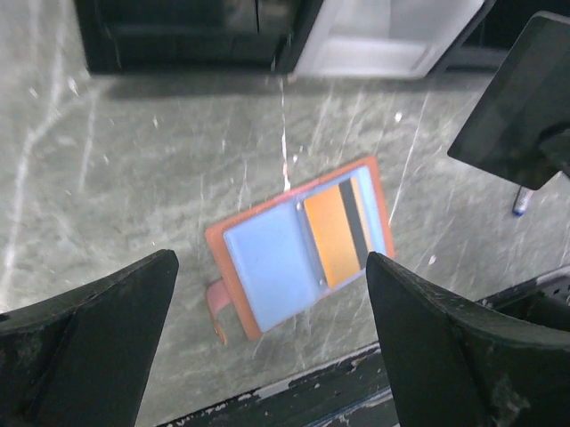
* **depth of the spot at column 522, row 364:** 5.3 centimetres
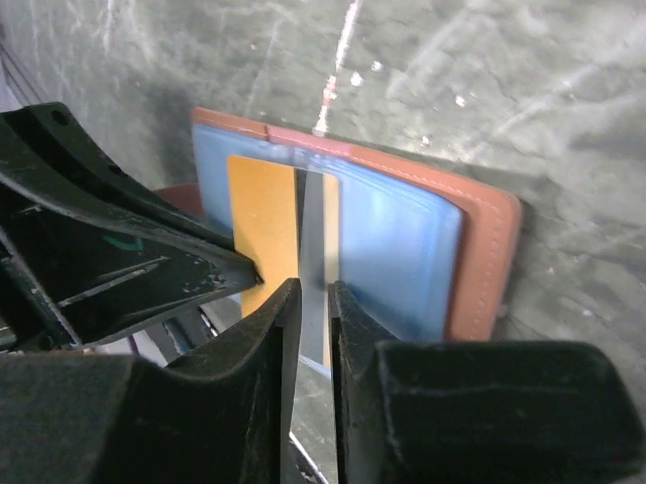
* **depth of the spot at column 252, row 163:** 15.4 centimetres
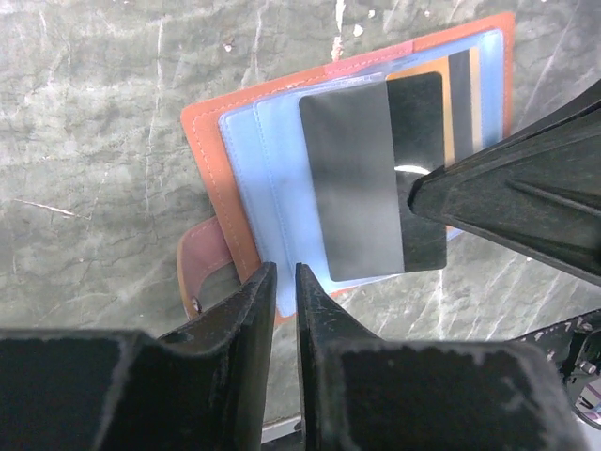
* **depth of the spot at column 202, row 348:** 6.6 centimetres
